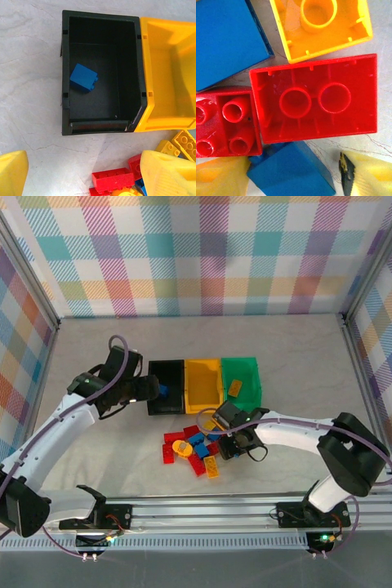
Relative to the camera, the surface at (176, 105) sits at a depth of 336 mm.
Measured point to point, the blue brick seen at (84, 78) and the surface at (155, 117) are 136 mm apart.
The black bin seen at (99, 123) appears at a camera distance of 250 mm.
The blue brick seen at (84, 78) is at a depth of 263 mm.
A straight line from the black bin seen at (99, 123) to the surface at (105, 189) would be 104 mm long.
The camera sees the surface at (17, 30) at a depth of 279 mm.
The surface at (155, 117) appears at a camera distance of 278 mm.
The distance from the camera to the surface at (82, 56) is 303 mm.
